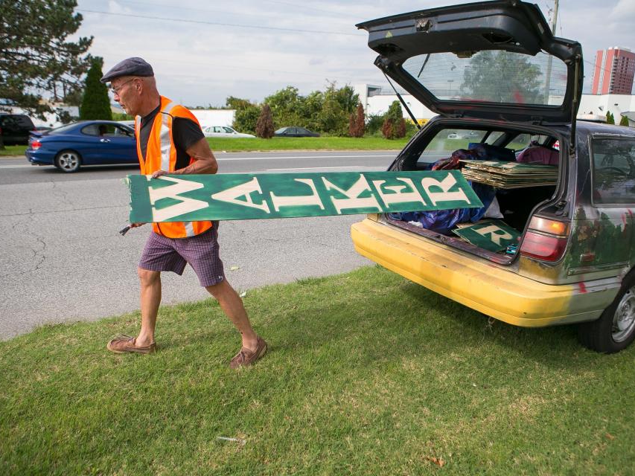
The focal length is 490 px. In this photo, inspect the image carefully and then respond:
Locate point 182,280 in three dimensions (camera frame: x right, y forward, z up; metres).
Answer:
(-1.30, 4.73, -0.41)

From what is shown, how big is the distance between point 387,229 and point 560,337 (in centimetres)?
153

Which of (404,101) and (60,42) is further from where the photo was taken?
(60,42)

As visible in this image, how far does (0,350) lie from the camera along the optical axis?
325 cm

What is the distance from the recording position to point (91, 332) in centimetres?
353

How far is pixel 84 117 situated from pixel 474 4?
66.8ft

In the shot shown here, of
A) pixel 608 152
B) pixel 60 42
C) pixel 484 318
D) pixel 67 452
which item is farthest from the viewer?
pixel 60 42

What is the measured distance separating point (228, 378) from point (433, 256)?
63.3 inches

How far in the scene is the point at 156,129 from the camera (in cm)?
278

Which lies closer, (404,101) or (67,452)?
(67,452)

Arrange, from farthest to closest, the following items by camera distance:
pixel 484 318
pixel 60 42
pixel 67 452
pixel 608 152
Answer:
pixel 60 42, pixel 484 318, pixel 608 152, pixel 67 452

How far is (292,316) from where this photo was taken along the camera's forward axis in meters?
3.84

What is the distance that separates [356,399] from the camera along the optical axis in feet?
9.24

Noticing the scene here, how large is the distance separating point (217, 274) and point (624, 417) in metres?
2.47

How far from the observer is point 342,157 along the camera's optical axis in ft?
56.6

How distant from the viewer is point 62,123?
71.0 feet

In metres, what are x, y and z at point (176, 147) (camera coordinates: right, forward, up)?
(-0.81, 2.81, 0.52)

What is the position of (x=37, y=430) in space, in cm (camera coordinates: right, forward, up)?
(-140, 247, -97)

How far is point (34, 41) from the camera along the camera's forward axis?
57.2 ft

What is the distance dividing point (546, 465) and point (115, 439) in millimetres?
2122

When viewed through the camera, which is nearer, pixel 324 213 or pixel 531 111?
pixel 324 213

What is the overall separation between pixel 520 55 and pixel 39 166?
12.8m

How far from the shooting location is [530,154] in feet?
14.7
